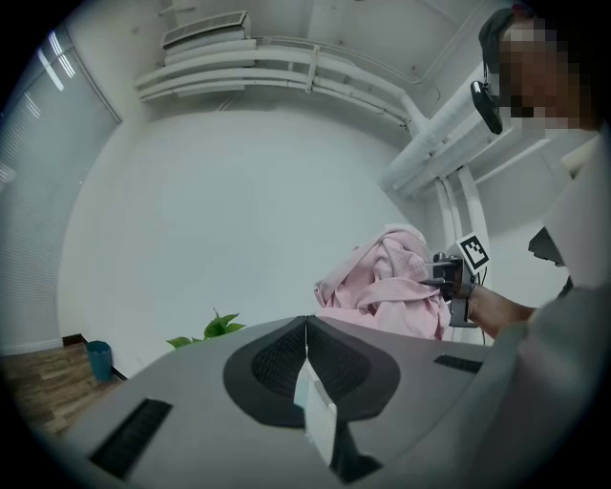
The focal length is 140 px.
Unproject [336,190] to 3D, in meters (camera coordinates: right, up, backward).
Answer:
(0.214, 0.394, -0.959)

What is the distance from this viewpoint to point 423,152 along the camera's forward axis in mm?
630

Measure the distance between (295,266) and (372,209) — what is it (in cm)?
69.1

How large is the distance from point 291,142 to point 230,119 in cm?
66.3

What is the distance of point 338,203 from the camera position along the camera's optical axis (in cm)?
93.8

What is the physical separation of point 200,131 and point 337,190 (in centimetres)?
132.0

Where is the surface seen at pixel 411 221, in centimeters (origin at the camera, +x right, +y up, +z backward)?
(88.4, 21.4, -103.8)

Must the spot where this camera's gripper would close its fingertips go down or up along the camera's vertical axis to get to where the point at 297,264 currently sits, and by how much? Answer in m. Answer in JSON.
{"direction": "down", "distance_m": 0.045}

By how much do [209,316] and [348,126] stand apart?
192.7 cm

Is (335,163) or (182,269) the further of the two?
(335,163)

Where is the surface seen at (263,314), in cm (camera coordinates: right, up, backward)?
(-23.2, -36.9, -72.4)

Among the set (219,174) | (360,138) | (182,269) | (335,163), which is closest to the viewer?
(182,269)

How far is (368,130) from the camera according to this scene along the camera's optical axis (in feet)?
3.990

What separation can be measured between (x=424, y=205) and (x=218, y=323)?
5.558 ft

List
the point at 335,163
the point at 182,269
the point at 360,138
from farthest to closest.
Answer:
the point at 360,138 > the point at 335,163 > the point at 182,269

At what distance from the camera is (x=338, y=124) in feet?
3.768

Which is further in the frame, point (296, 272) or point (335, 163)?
point (335, 163)

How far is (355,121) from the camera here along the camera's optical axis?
1.213 m

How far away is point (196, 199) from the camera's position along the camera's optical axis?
0.783 metres

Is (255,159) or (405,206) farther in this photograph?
(405,206)

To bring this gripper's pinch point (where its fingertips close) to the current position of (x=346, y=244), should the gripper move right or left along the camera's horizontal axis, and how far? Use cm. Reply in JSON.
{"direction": "right", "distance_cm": 24.4}

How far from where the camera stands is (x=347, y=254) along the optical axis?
872 millimetres

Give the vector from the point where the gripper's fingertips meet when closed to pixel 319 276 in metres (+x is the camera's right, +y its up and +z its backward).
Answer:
(0.069, -0.118, -0.707)

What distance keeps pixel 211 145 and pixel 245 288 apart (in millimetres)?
1124

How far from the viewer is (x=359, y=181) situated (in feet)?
3.331

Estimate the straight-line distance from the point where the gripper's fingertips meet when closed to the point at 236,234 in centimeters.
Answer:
80.1

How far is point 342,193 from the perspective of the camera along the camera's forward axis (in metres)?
0.963
